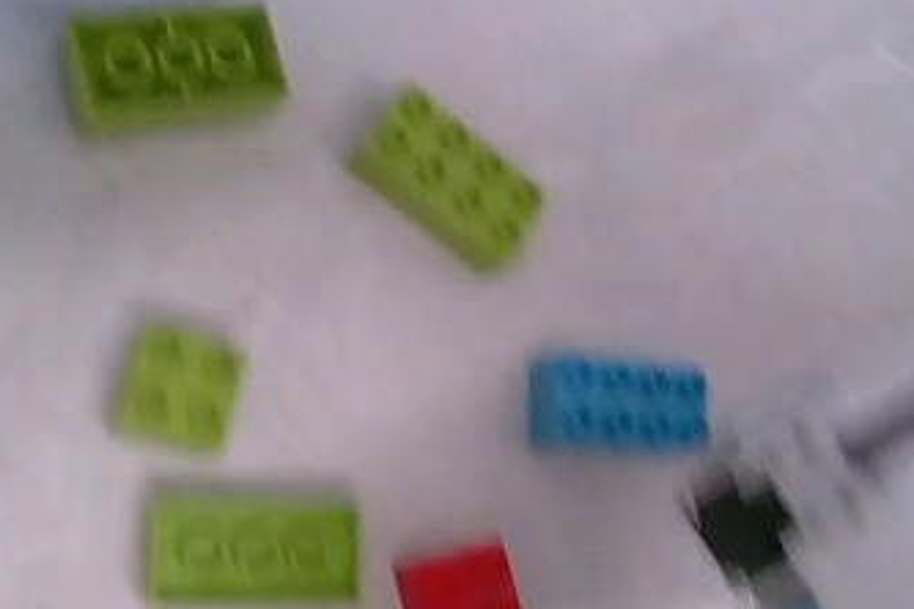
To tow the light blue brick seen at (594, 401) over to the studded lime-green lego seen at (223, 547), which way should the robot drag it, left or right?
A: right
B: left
B: left
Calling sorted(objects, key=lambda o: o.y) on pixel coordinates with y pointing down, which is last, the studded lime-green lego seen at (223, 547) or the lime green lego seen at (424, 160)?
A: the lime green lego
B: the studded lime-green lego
B: the studded lime-green lego
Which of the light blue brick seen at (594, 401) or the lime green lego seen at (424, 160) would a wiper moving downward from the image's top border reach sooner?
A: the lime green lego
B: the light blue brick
A: the lime green lego
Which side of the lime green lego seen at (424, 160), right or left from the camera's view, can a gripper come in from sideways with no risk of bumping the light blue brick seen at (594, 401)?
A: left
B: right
A: left
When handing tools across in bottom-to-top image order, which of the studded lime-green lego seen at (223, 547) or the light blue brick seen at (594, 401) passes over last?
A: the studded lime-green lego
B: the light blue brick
B: the light blue brick
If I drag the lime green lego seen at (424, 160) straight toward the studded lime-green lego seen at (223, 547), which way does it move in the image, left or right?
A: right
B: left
B: left
